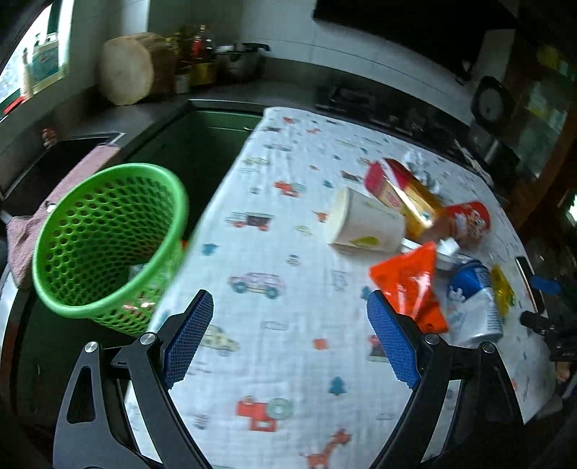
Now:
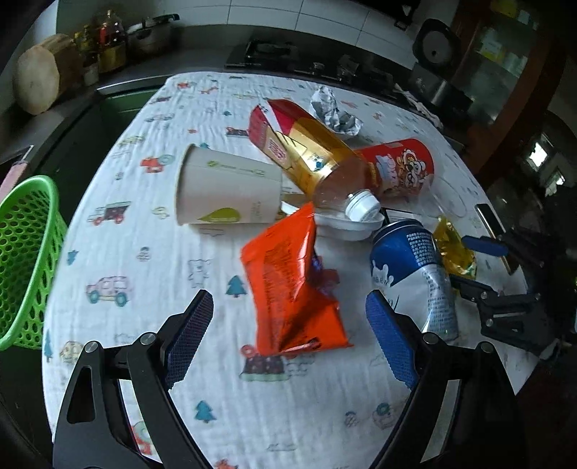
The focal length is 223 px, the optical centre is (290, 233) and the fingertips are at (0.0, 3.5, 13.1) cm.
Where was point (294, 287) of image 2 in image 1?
[418, 299]
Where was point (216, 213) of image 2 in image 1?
[363, 239]
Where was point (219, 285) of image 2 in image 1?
[355, 292]
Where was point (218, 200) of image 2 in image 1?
[368, 230]
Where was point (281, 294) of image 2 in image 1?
[408, 303]
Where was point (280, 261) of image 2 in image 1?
[409, 280]
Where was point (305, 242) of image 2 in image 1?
[429, 268]
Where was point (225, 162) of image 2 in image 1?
[374, 204]
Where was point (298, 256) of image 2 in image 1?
[423, 277]
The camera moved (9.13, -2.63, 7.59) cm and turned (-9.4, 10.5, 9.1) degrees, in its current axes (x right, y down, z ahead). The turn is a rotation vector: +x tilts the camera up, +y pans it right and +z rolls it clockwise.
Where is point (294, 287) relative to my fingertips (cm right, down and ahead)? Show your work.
Same point in image 1: (418, 299)
Lens distortion: too large to triangulate
Estimated depth ≈ 12.8 cm
Right of the camera = (x - centre x) × depth / focal length = (294 - 290) × 12.8 / 223 = 0.2 cm
Down from the camera = (y - centre y) × depth / focal length = (287 - 233) × 12.8 / 223 = 3.1 cm
Offset = (right, down, depth) - fingertips = (0.2, 3.1, 12.8) - (0.0, 3.5, 13.1) = (0.2, -0.4, -0.3) cm
Is that point where the fingertips would close? yes
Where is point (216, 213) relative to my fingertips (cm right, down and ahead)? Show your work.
Same point in image 1: (363, 239)
Lens distortion: small
Corrected for the turn = (363, 239) rotated by (9.4, -10.5, -9.1) degrees = (318, 195)
Shift in x = 318 - 216 = 102 px
Pixels from centre = 318 - 290 = 28 px
Depth = (focal length × move right - pixels from centre × move ahead) / shift = (223 × 9.13 - 28 × 7.59) / 102 = (2035.99 - 212.52) / 102 = 1823.47 / 102 = 17.9 cm
Right of the camera ≈ -6.2 cm
Down from the camera ≈ -1.7 cm
Offset = (right, down, depth) - fingertips = (-6.2, -1.7, 17.9) - (0.0, 3.5, 13.1) = (-6.2, -5.2, 4.8) cm
Is that point where the fingertips would close? no
